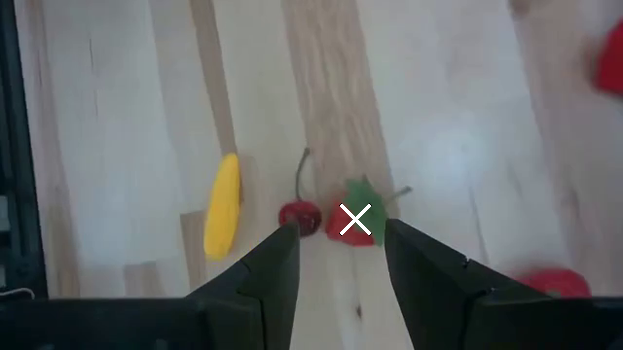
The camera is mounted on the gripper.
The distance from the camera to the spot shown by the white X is 16.8 centimetres.
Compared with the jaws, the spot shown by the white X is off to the right.
